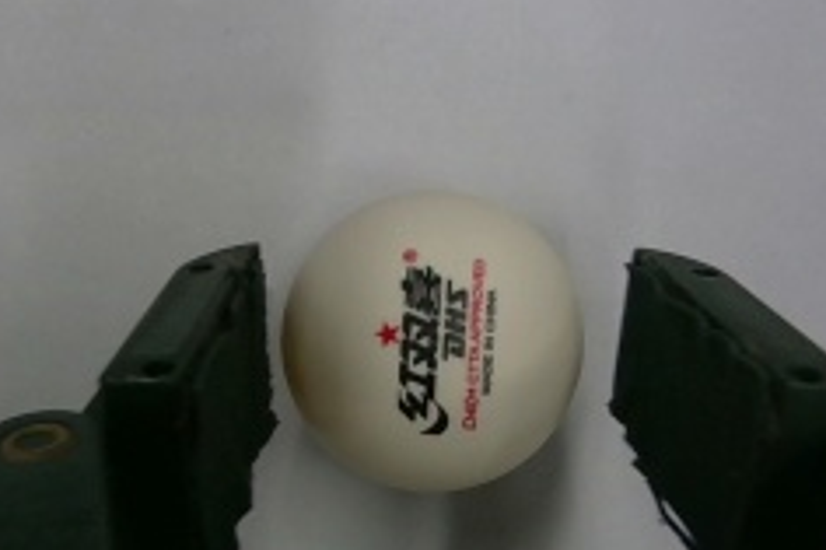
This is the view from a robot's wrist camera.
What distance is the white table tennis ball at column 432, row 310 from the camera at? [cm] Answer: 7.7cm
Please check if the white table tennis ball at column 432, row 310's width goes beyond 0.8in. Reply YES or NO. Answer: YES
